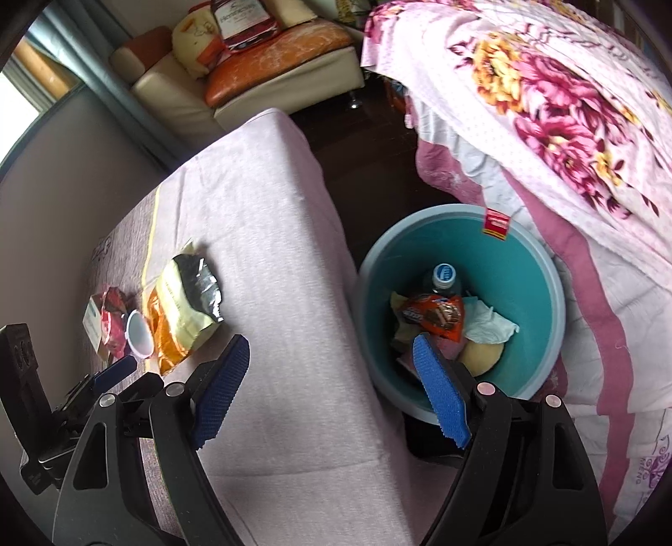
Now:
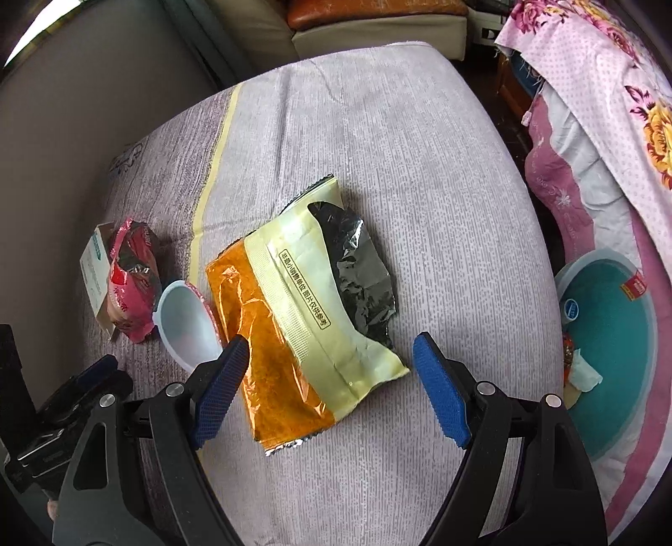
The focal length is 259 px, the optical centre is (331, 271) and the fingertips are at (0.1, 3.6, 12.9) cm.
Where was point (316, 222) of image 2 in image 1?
[177, 266]
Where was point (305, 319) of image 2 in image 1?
[176, 316]
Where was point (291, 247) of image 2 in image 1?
[169, 281]
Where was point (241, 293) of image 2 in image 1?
[158, 310]
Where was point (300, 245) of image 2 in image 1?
[172, 279]
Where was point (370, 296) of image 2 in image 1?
[207, 295]
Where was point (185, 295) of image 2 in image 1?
[139, 319]
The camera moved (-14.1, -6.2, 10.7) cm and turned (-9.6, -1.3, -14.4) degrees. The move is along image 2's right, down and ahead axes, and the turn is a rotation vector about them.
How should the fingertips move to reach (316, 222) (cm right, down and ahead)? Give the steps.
In image 1: (177, 266)
Lens distortion: too large to triangulate
Depth ≈ 12.7 cm
Right of the camera = (x - centre x) * depth / focal length = (316 - 331) * 12.7 / 259 = -0.7 cm
Down from the camera = (y - centre y) * depth / focal length = (222 - 271) * 12.7 / 259 = -2.4 cm
Offset = (right, down, depth) - fingertips = (-0.7, -2.4, 12.7) - (0.1, 3.6, 12.9) = (-0.8, -6.0, -0.2) cm
Is that point where the fingertips would close? no
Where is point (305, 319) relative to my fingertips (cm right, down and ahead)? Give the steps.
In image 1: (176, 316)
Lens distortion: too large to triangulate
Depth ≈ 11.8 cm
Right of the camera = (x - centre x) * depth / focal length = (305 - 331) * 11.8 / 259 = -1.2 cm
Down from the camera = (y - centre y) * depth / focal length = (319 - 271) * 11.8 / 259 = 2.2 cm
Offset = (right, down, depth) - fingertips = (-1.2, 2.2, 11.8) - (0.1, 3.6, 12.9) = (-1.3, -1.4, -1.1) cm
Is that point where the fingertips would close? maybe
